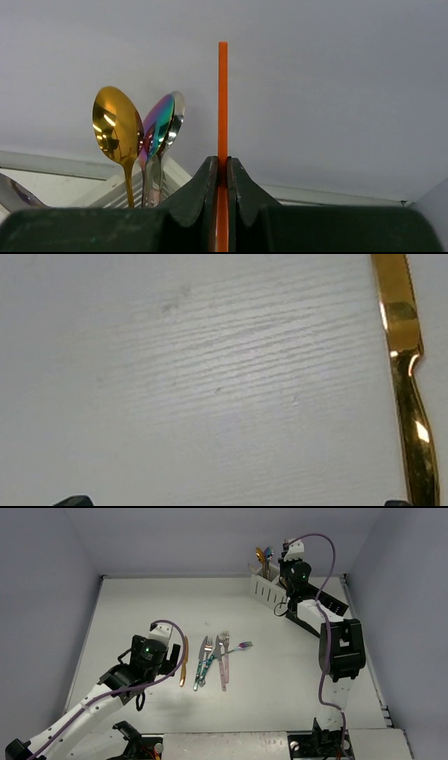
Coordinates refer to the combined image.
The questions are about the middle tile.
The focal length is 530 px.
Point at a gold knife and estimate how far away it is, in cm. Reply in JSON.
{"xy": [403, 347], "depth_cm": 28.5}
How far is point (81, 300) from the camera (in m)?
0.33
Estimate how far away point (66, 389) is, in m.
0.33
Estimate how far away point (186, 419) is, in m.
0.31
